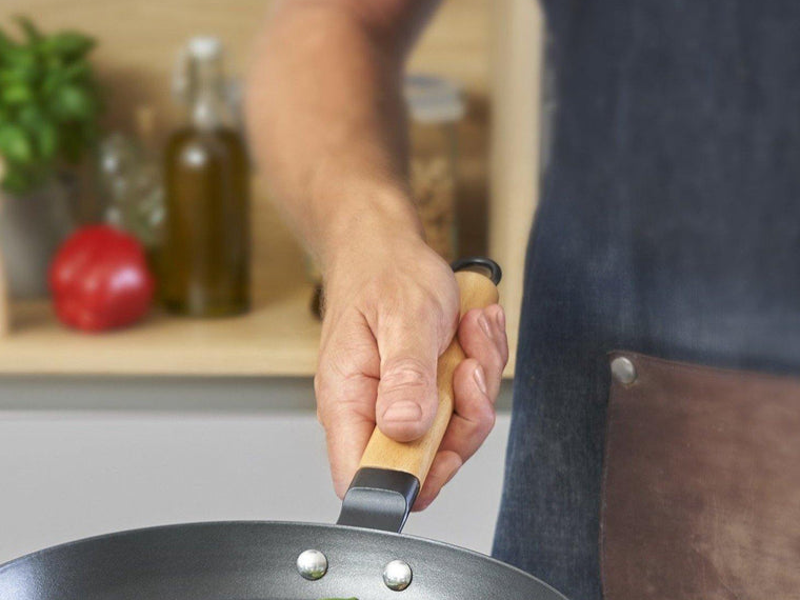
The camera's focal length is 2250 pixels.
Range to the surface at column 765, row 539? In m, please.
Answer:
1.35 m
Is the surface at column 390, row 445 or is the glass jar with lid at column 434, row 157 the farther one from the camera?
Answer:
The glass jar with lid at column 434, row 157
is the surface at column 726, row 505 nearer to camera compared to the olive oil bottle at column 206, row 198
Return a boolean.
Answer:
True
